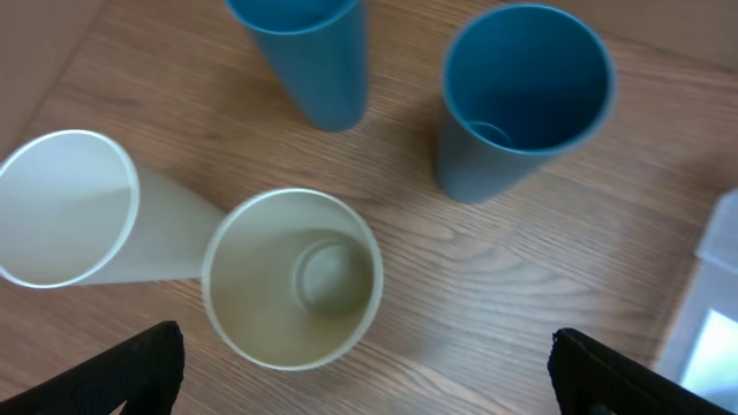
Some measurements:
If the beige cup at (321, 271) were moved halfway toward the blue cup at (528, 69), would it then be left of the blue cup at (528, 69) in the camera's view?
(A) yes
(B) no
Answer: A
Suppose a straight sweep across the picture passes the beige cup at (321, 271) and then the blue cup at (528, 69). Does it end on the right or left side?
(A) left
(B) right
Answer: B
